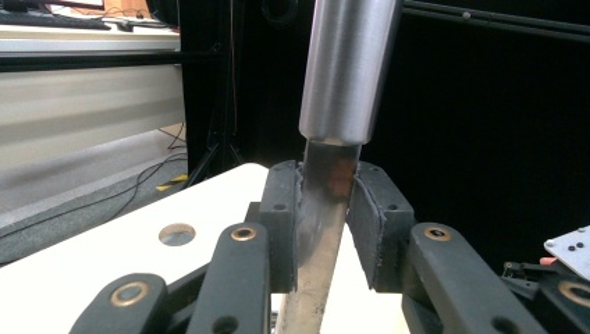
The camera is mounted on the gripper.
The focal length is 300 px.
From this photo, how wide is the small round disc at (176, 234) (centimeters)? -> 4.9 cm.
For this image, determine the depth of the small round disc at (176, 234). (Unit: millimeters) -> 425 mm.
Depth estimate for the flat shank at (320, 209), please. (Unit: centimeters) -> 9.6 cm.
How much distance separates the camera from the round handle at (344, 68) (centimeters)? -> 8.5 cm.
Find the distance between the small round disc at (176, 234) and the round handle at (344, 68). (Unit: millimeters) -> 405 mm.
